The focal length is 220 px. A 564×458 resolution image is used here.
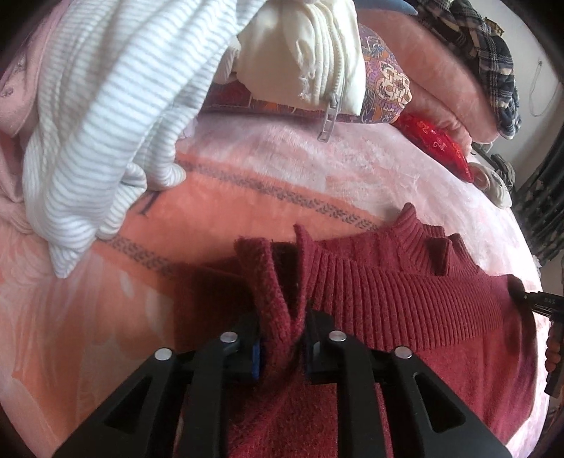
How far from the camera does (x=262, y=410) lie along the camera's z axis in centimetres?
7.7

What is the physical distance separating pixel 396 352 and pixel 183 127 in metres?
0.184

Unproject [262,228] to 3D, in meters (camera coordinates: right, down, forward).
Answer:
(-0.015, -0.008, 0.170)

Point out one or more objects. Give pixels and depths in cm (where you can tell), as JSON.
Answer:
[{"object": "maroon sweater", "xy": [405, 303], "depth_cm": 13.2}, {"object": "striped garment", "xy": [106, 106]}]

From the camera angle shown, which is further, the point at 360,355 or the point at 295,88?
the point at 295,88

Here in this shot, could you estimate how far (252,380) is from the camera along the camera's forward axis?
0.209 ft

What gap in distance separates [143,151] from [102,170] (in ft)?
0.166

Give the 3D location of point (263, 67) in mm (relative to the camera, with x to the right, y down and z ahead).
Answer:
(-15, -142, 137)

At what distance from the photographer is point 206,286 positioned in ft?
0.443

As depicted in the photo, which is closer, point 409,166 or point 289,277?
point 289,277

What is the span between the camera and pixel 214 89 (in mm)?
181

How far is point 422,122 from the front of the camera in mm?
406

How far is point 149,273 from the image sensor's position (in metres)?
0.133

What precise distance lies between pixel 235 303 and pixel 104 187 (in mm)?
109

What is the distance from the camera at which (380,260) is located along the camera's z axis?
0.163m

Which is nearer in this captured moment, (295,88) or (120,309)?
(120,309)

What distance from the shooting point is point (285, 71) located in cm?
13.6

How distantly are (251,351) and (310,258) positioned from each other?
0.264 ft
